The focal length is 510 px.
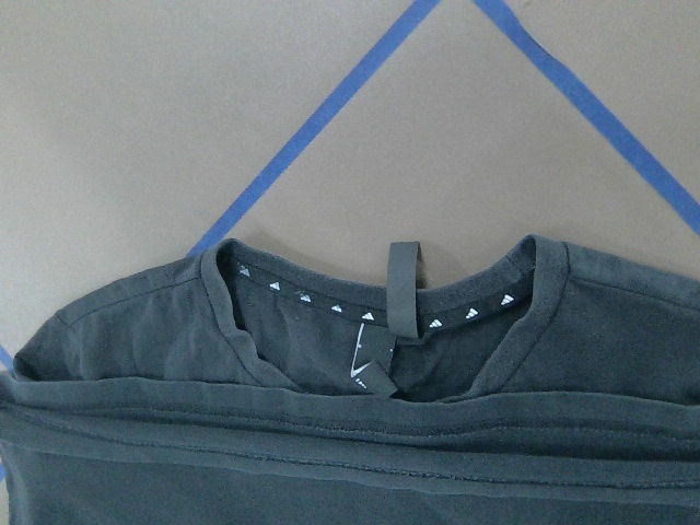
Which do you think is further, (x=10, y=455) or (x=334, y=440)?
(x=10, y=455)

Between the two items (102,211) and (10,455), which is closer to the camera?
(102,211)

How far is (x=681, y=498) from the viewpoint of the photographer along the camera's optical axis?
9.79 inches

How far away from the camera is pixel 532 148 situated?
0.26m

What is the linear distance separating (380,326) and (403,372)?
0.099ft

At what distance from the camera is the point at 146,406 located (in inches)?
13.45

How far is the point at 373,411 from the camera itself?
11.46 inches

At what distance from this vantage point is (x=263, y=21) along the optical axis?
285mm

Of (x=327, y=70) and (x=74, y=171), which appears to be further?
(x=74, y=171)

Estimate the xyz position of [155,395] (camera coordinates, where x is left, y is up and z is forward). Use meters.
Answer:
(0.131, -0.090, 0.338)

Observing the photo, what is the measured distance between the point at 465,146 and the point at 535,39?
60 millimetres

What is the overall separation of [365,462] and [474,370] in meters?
0.08

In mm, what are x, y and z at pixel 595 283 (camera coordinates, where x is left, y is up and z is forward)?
(-121, -11, 251)

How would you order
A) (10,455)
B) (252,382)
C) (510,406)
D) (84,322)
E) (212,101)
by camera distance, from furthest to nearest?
(10,455), (84,322), (252,382), (212,101), (510,406)

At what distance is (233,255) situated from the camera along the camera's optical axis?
0.30 meters

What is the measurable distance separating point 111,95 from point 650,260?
320 mm

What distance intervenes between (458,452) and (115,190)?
0.26 meters

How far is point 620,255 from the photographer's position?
0.841ft

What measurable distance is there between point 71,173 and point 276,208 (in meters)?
0.14

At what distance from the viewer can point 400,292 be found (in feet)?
0.91

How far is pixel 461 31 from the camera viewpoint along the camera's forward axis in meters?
0.26

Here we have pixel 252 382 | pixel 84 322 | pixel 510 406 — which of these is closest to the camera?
pixel 510 406

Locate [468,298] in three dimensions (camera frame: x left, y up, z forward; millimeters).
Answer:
(-62, -20, 268)
